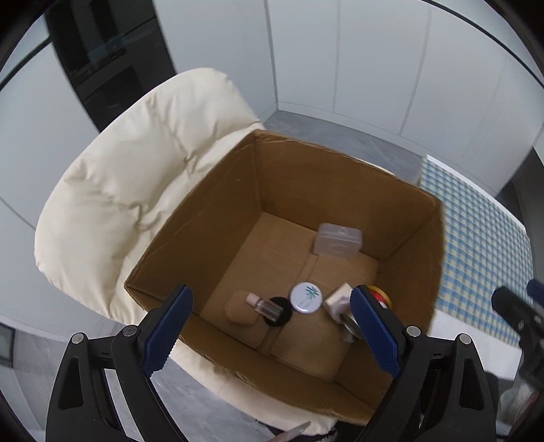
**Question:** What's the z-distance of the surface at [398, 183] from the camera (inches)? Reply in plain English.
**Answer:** About 9.6 in from the camera.

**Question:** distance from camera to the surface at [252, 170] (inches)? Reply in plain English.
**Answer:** Approximately 13.5 in.

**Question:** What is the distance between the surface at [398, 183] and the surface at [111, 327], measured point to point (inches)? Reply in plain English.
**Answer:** I'd say 47.5 in.

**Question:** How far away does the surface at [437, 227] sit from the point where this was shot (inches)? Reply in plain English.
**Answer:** Depth: 8.0 in.

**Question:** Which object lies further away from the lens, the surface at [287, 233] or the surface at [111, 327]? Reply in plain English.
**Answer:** That's the surface at [111, 327].

